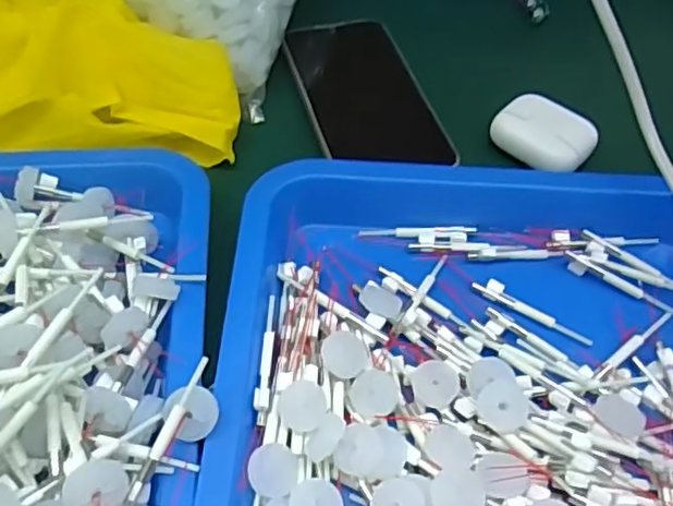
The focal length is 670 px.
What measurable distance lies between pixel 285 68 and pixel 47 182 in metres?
0.178

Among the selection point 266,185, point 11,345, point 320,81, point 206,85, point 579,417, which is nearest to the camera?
point 11,345

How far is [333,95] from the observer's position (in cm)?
42.7

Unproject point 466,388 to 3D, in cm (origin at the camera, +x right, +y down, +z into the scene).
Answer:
(5.8, 6.1, 29.8)

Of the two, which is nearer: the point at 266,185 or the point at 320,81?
the point at 266,185

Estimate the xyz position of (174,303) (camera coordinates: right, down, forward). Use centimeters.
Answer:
(-7.4, 2.3, 30.6)

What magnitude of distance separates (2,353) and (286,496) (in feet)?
0.400

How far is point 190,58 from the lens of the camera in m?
0.393

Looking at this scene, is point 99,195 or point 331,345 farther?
point 99,195

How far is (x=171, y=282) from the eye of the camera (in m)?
0.307

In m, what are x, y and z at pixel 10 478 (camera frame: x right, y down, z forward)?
(-0.119, 0.082, 0.244)

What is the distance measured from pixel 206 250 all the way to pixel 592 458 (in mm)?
195

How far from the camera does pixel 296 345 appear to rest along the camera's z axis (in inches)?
12.17

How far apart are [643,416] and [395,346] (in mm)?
113

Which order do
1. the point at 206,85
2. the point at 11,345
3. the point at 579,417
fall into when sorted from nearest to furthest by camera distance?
1. the point at 11,345
2. the point at 579,417
3. the point at 206,85

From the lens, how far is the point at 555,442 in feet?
0.919

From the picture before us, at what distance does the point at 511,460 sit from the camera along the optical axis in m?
0.276

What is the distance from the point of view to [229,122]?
392 mm

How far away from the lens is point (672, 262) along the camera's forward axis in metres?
0.356

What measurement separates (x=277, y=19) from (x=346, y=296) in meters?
0.194

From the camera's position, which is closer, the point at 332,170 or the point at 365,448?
the point at 365,448

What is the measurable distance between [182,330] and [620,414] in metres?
0.198

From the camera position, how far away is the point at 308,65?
17.40 inches
